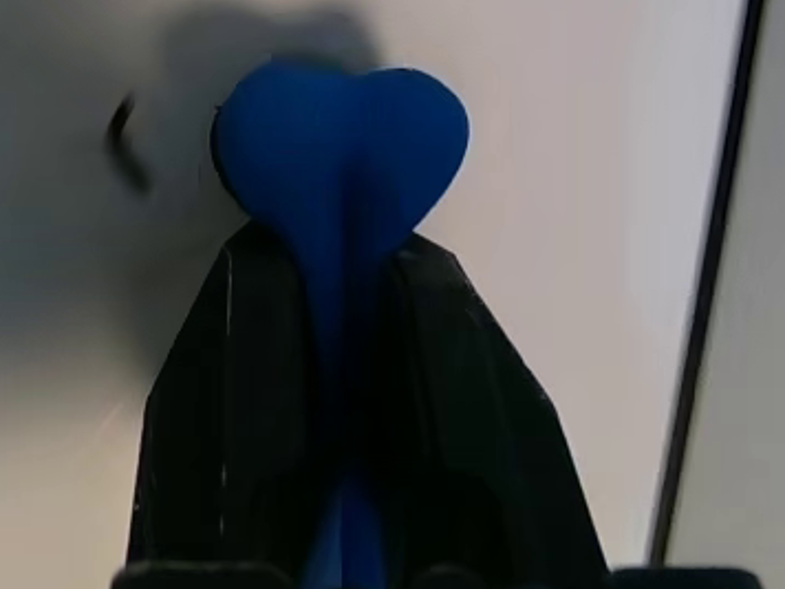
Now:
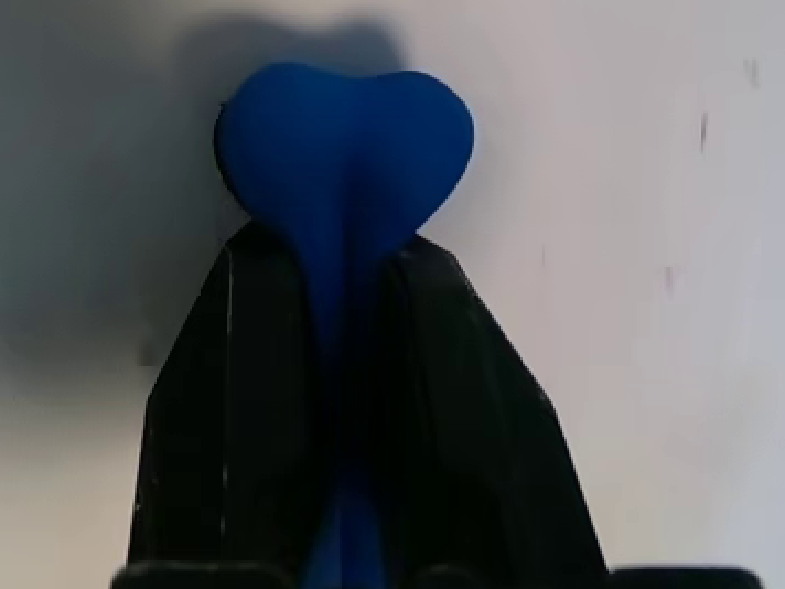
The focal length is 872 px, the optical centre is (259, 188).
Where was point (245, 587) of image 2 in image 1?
on the gripper
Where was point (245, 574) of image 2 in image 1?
on the gripper
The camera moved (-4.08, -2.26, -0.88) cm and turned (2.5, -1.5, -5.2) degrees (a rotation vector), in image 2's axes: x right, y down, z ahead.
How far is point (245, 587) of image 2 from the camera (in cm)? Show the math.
Same point in image 1: it moves with the camera, so can't triangulate
Depth by eye ≈ 6.1 cm
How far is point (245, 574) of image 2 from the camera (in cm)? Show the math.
Same point in image 1: it moves with the camera, so can't triangulate
Depth by eye ≈ 6.2 cm
